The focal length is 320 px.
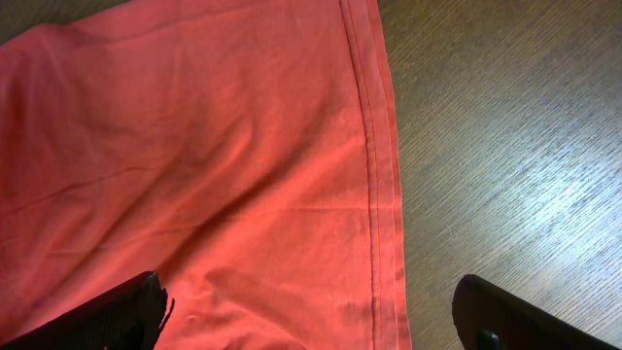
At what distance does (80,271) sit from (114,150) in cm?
11.4

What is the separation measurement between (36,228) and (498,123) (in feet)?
1.277

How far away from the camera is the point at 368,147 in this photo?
0.240 metres

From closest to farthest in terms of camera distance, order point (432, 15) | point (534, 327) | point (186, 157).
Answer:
point (534, 327)
point (432, 15)
point (186, 157)

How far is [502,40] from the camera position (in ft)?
0.730

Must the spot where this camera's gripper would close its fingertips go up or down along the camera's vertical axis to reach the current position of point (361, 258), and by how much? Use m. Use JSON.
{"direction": "down", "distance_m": 0.032}

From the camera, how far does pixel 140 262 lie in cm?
26.8

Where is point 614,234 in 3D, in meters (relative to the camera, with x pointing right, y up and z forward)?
(0.226, -0.045, 0.231)

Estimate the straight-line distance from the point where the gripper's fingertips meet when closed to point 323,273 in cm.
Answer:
16.6

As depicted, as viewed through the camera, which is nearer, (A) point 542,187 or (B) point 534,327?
(B) point 534,327

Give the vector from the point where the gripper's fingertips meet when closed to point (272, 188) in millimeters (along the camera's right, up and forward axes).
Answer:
(-28, 24, 155)

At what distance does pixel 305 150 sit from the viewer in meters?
0.244

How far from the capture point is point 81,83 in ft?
0.832

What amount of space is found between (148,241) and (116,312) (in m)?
0.214

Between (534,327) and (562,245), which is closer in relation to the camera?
(534,327)

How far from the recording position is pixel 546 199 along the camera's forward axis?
0.233m

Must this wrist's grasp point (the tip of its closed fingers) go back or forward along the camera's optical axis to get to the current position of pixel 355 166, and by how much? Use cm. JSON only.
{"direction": "forward", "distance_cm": 14.8}

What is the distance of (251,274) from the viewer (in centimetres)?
25.9

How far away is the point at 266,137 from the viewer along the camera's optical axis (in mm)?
246

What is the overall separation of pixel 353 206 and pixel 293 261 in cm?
6.6

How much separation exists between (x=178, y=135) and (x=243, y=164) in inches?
2.28

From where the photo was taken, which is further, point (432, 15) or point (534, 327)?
point (432, 15)

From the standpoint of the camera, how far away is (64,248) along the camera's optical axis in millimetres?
273

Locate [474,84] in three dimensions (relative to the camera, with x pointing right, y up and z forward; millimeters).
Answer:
(121, 65, 228)

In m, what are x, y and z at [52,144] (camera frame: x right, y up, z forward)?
(-0.214, 0.025, 0.262)

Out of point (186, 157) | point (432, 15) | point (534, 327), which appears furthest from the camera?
point (186, 157)

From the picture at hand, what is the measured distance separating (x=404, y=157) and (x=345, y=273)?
103 mm
